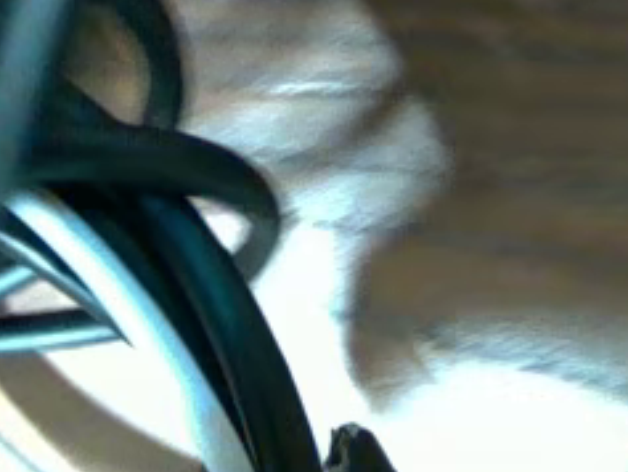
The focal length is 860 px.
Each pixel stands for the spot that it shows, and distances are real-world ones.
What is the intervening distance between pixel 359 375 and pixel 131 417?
0.037m

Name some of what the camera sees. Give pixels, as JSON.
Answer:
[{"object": "white cable", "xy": [133, 338]}, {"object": "black cable", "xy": [213, 263]}]

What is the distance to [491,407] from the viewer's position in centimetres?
11.4

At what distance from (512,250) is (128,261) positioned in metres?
0.050

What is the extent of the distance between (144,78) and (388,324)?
0.151ft

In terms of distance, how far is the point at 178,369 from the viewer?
0.258ft

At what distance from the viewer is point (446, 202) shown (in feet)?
0.354

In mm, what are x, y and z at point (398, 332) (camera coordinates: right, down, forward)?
(11, 13, 115)

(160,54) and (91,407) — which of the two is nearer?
(160,54)

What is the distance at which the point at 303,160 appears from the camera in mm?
111

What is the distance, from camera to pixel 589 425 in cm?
11.1

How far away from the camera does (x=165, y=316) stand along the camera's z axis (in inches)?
3.10

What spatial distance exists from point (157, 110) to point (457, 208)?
4.1cm

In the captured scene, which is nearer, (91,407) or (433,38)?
(433,38)

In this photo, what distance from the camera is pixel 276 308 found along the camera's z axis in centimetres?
11.8

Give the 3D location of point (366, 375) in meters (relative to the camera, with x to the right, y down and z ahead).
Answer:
(0.007, 0.019, 0.118)

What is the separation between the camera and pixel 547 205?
10.5 centimetres

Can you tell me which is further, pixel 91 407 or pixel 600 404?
pixel 91 407
